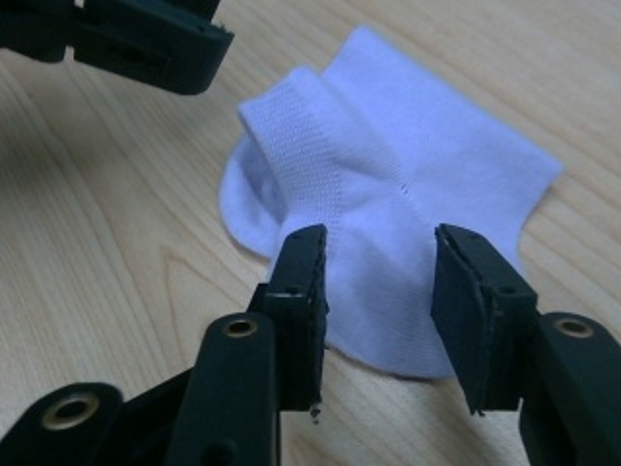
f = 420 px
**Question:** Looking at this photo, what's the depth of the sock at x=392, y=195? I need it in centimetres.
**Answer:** Around 12.1 cm.

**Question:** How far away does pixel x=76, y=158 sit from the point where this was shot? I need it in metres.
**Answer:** The camera is 0.173 m from pixel x=76, y=158.

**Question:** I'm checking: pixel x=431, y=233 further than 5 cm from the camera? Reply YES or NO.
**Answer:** YES

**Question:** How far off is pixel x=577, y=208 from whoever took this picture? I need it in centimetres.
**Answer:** Its depth is about 12.9 cm.

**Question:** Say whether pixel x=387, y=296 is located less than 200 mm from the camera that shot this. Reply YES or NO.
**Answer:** YES

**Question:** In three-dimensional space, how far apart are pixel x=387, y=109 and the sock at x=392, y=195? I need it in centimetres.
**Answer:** Roughly 2.9 cm.

